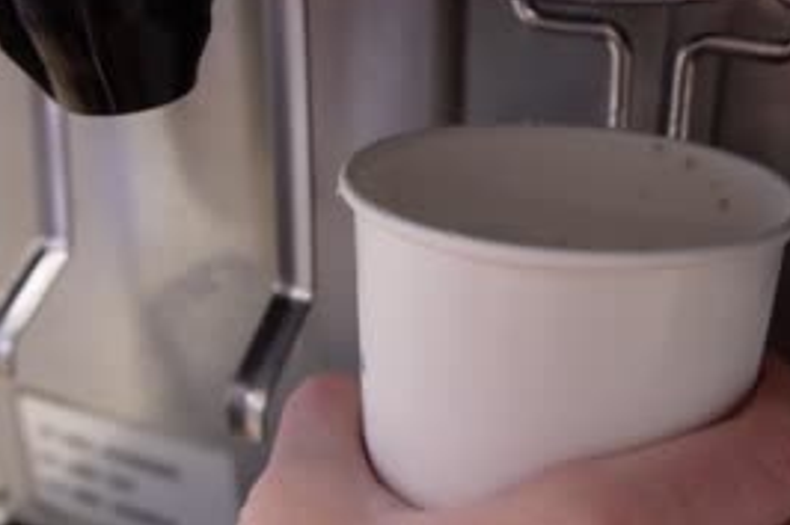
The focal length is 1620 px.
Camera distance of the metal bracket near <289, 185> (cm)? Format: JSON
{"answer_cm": 40.6}

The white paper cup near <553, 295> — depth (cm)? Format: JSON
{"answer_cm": 29.5}

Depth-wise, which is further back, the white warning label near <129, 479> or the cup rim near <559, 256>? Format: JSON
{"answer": "white warning label"}

